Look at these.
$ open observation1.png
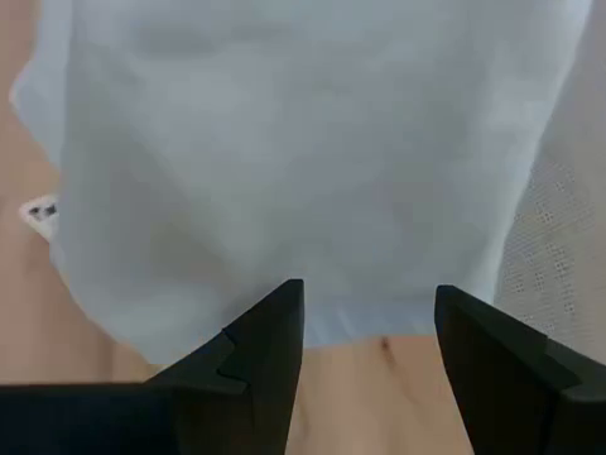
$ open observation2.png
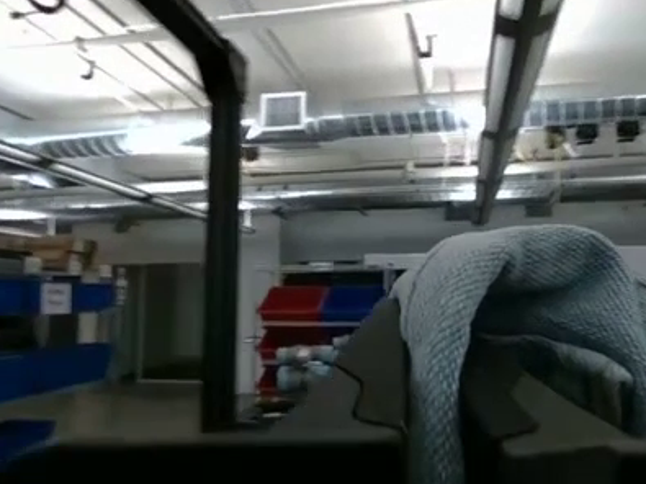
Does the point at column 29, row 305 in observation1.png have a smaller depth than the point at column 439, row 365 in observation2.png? no
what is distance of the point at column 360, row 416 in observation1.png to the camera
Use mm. ~258 millimetres
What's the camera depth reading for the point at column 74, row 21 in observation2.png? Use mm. ~3382 millimetres
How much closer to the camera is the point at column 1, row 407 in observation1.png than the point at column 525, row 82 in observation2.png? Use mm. 2173 millimetres
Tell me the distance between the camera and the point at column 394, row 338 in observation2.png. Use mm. ~86 millimetres
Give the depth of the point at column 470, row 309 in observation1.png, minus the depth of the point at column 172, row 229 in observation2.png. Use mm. -5897 millimetres
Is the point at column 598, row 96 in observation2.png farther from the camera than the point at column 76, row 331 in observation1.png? yes
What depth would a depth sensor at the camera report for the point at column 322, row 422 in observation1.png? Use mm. ~249 millimetres
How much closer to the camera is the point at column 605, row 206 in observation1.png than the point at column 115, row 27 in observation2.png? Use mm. 3140 millimetres
